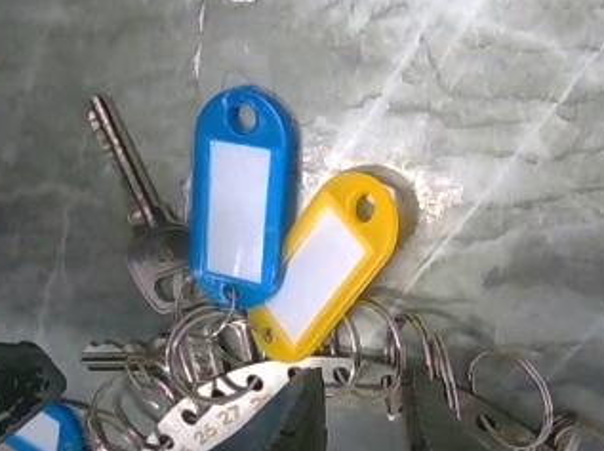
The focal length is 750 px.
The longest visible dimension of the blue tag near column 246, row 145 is forty-nine millimetres.
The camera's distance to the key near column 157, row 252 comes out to one hundred seventy-nine millimetres.
